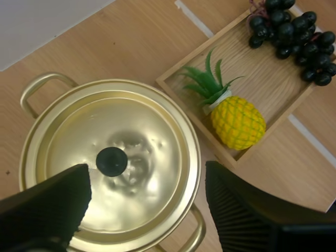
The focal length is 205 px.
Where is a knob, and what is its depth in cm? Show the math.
Location: (111, 161)
Opposite edges: (95, 162), (127, 162)
Size in pixels = 127 - 95 = 32 px
Real size ≈ 2.9 cm
Distance from the camera = focal length × real size / size in pixels = 205 × 2.9 / 32 = 18.6 cm
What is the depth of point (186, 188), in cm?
20.4
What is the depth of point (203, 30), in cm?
32.7
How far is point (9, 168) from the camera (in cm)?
24.8
